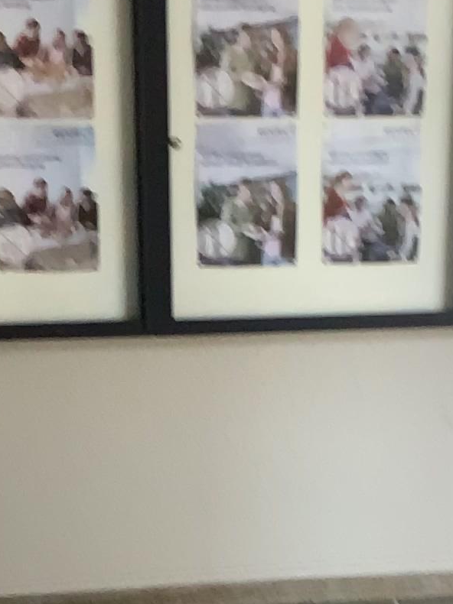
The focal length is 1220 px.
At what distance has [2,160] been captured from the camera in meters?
3.45

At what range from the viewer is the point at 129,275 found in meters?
3.55

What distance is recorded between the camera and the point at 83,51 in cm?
342

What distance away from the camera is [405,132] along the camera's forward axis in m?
3.58

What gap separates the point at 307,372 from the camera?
12.1 feet

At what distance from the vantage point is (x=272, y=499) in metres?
3.74

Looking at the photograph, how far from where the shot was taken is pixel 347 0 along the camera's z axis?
3.49m

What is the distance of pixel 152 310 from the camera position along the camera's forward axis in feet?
11.7

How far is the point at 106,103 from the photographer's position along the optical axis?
345 centimetres
